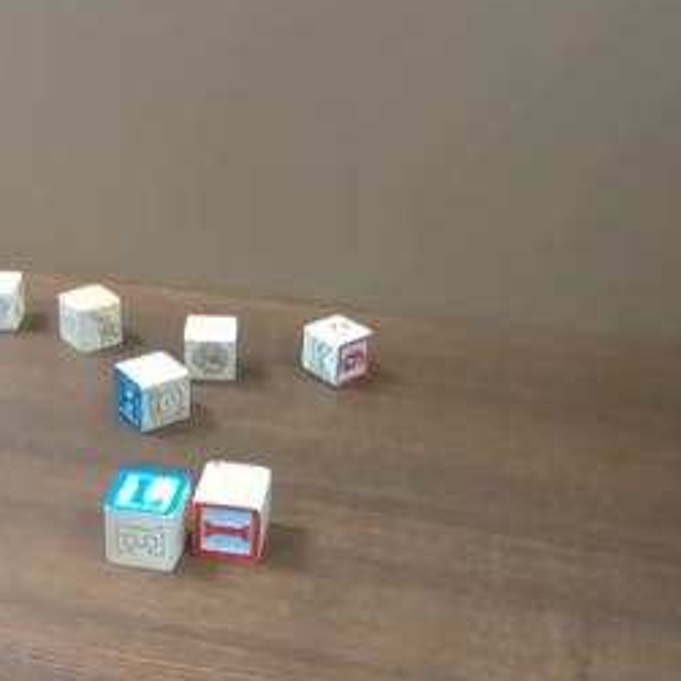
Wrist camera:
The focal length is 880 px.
Sliding the blue-lettered cube @ <150, 381> over to the red-faced cube @ <229, 533> would move it in the image in this vertical direction: down.
Answer: to be horizontally centred in the photo, the red-faced cube @ <229, 533> moves right.
For it to be horizontally centred in the picture, the blue-lettered cube @ <150, 381> would have to travel to the right.
